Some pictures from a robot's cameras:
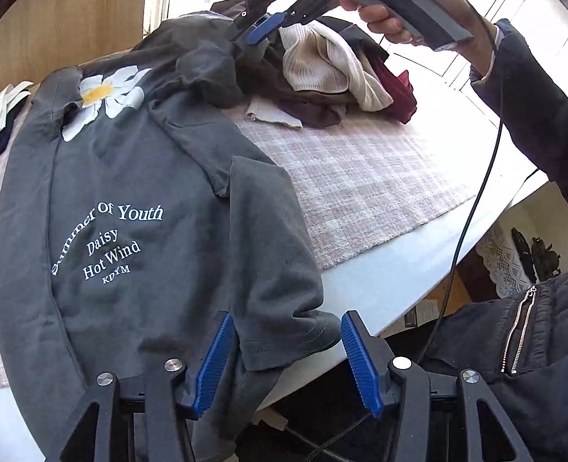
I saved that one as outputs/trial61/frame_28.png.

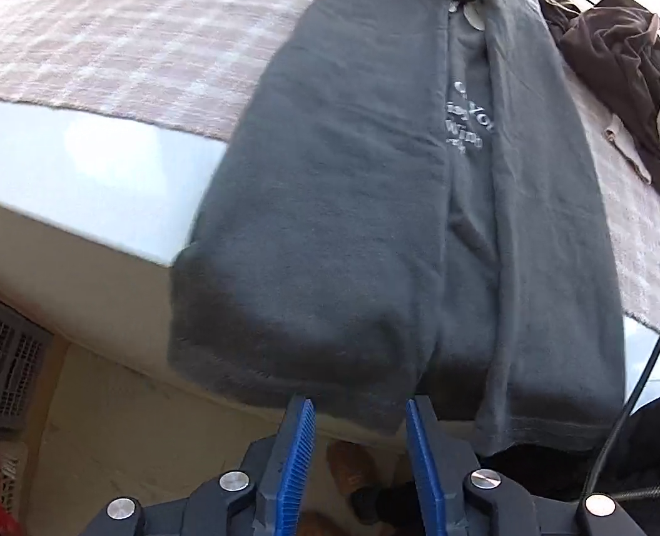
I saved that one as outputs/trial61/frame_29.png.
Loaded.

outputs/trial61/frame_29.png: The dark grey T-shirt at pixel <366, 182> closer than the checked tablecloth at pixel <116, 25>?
yes
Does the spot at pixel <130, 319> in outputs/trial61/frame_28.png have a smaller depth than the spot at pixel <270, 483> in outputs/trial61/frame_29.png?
no
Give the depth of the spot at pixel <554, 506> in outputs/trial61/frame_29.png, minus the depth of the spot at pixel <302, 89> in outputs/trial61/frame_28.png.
-20.7 cm
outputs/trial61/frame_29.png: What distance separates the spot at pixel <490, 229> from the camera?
18.8 cm
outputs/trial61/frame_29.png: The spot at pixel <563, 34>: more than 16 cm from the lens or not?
yes
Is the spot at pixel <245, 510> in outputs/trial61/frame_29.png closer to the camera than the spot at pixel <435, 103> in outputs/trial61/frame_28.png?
yes
